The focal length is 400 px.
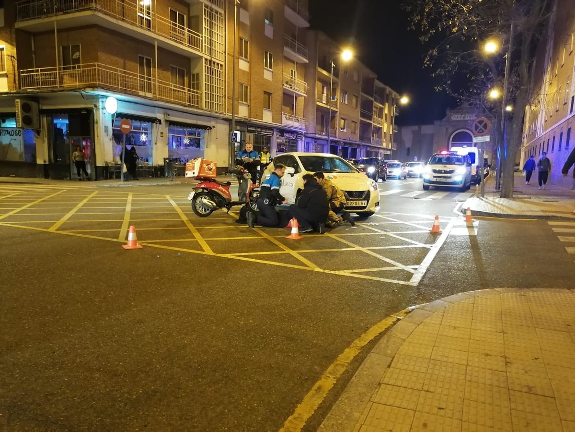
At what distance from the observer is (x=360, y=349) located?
356 cm

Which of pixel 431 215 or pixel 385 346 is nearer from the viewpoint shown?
pixel 385 346

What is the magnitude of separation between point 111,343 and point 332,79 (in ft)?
153

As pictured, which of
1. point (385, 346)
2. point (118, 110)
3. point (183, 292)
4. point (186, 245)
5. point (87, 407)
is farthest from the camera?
point (118, 110)

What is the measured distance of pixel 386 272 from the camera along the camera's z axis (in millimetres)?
5996

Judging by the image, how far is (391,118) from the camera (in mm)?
71688

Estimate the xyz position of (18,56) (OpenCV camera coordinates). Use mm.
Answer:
(-15558, -9213, 23016)

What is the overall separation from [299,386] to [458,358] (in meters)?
1.35

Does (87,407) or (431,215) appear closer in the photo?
(87,407)

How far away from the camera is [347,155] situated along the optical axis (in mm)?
54250

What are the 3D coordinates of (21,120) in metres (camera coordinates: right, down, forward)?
(-14.57, -5.21, 21.78)

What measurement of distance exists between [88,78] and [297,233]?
18512 millimetres

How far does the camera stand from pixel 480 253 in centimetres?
735

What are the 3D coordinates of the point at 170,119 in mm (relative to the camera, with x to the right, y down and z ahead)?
(-7469, -6156, 25375)

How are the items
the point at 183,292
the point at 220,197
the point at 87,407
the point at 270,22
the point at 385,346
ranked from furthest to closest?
1. the point at 270,22
2. the point at 220,197
3. the point at 183,292
4. the point at 385,346
5. the point at 87,407

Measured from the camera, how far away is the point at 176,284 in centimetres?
523

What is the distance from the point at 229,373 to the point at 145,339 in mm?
1029

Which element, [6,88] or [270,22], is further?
[270,22]

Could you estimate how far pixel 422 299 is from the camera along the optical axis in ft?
16.0

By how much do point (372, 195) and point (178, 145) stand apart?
1934 cm

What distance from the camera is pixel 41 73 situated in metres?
22.8

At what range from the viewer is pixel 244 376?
10.2 feet

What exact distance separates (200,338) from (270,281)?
1.84 metres
